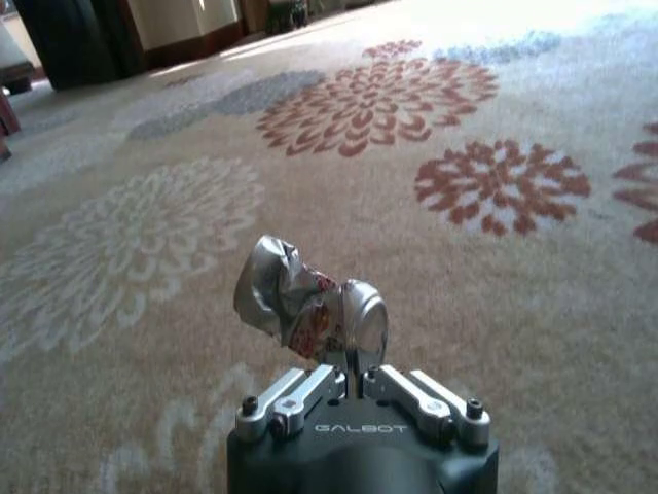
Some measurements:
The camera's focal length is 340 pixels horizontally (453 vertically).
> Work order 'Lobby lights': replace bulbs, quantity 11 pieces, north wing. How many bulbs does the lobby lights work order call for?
11 pieces
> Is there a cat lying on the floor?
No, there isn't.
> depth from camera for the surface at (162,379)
30.9 centimeters
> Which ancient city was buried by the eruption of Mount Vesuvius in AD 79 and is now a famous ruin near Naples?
Pompeii was buried by the eruption of Mount Vesuvius.
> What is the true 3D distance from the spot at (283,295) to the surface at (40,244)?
62.3 centimeters
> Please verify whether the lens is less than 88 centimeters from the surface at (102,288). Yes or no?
Yes
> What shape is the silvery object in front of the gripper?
It is a crushed, bent cylinder with a round end.
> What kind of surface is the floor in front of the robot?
A beige patterned carpet.
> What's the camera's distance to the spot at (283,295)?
18.6 centimeters
